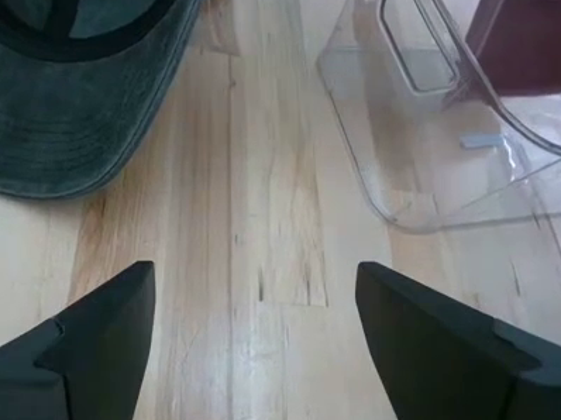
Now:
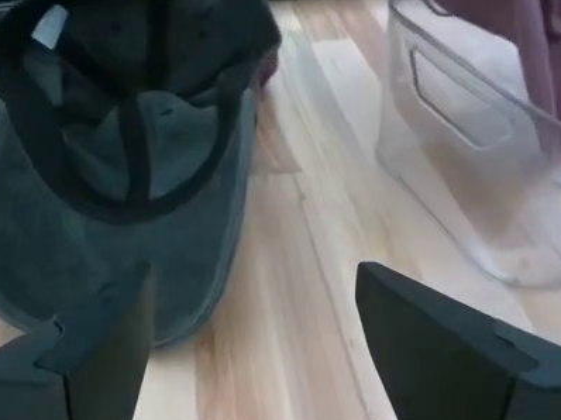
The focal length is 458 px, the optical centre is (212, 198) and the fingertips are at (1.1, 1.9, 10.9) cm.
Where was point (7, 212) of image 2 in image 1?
out of view
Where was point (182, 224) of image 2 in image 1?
[101, 77]
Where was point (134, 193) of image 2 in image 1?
[53, 25]
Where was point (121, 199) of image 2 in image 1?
[37, 28]
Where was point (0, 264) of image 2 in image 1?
out of view
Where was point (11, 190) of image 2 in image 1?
out of view
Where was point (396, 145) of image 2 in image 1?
[339, 61]
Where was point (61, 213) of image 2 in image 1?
out of view
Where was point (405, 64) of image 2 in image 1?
out of view
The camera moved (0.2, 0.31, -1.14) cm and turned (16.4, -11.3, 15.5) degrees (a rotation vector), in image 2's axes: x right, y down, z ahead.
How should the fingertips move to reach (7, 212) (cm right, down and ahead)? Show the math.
Match in image 1: out of view, so can't triangulate
Depth ≈ 24.8 cm
Right of the camera = (x − centre x) × depth / focal length = (7 − 212) × 24.8 / 458 = -11.1 cm
Down from the camera = (y − centre y) × depth / focal length = (212 − 198) × 24.8 / 458 = 0.8 cm
Offset = (right, down, depth) − fingertips = (-11.1, 0.8, 24.8) − (1.1, 1.9, 10.9) = (-12.2, -1.1, 13.9) cm
Would closing now pinch that exact spot? no
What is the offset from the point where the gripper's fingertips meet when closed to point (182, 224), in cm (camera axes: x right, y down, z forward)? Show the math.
Match in image 1: (101, 77)
Lens distortion: small
Without the rotation = (101, 77) rotated by (-16.4, 11.3, -15.5) degrees = (185, 231)
Disparity in y = 231 − 224 = 7 px, too small to triangulate
Depth ≈ 25.4 cm
Right of the camera = (x − centre x) × depth / focal length = (182 − 212) × 25.4 / 458 = -1.7 cm
Down from the camera = (y − centre y) × depth / focal length = (224 − 198) × 25.4 / 458 = 1.4 cm
Offset = (right, down, depth) − fingertips = (-1.7, 1.4, 25.4) − (1.1, 1.9, 10.9) = (-2.8, -0.5, 14.5) cm
Would closing now pinch that exact spot? no
